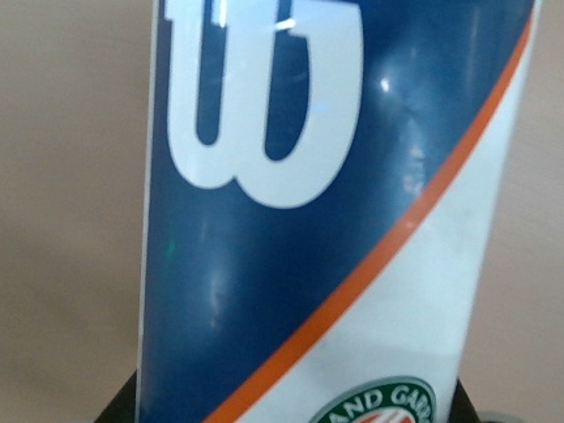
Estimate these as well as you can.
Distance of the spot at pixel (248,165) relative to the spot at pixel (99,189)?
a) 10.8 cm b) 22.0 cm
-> b
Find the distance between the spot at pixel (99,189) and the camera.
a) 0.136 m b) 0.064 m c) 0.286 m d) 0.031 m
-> c
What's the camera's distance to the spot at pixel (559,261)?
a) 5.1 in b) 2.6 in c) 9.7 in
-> c
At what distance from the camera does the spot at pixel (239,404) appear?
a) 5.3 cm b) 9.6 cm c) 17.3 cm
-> b
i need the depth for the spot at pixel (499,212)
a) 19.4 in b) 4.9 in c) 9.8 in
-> c
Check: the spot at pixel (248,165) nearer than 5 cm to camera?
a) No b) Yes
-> a
